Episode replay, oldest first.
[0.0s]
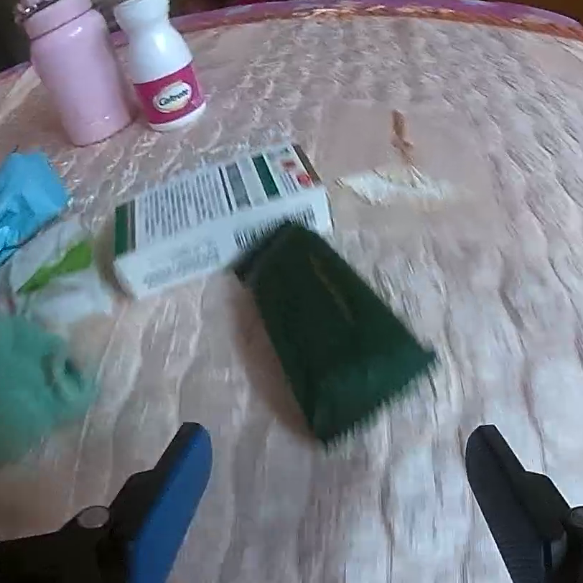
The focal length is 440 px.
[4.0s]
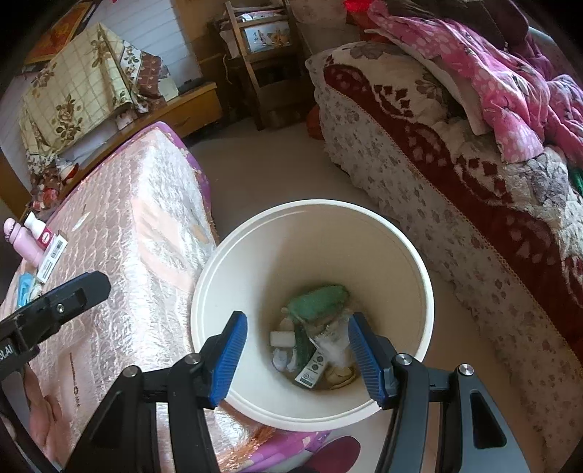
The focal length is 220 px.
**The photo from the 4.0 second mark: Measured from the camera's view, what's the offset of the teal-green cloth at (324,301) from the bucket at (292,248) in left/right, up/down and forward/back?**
6.0 centimeters right, 9.6 centimeters down, 6.8 centimeters forward

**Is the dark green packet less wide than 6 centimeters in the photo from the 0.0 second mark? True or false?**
True

